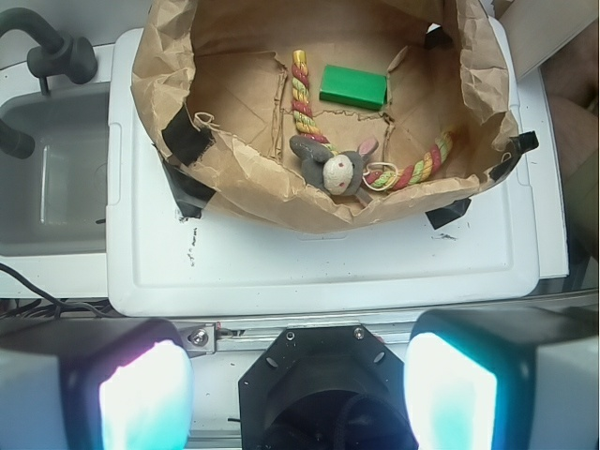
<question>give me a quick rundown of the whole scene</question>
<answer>An open brown paper bag is held with black tape over a white plastic surface, with a green block and a plush animal toy with colorful rope inside. A grey sink with a dark faucet is on the left. Parts of the gripper, with bright glowing spots, show along the bottom.</answer>
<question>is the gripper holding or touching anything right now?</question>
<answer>No, the gripper isn't holding or touching anything that I can see.</answer>
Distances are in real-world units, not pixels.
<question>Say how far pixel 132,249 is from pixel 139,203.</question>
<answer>Roughly 44 mm</answer>
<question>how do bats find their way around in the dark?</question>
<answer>Most bats use echolocation, making calls and listening for the echoes.</answer>
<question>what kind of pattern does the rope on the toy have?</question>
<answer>multicolored twisted stripes</answer>
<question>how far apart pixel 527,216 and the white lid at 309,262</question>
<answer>Roughly 211 mm</answer>
